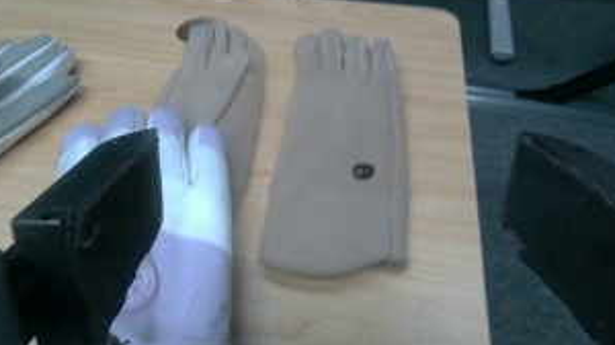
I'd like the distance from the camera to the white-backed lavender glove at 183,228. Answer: 237 millimeters.
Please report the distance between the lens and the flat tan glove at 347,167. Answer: 301 millimeters.
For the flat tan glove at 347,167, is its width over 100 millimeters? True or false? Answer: False.
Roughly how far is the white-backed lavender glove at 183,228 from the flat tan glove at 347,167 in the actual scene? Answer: 119 millimeters.
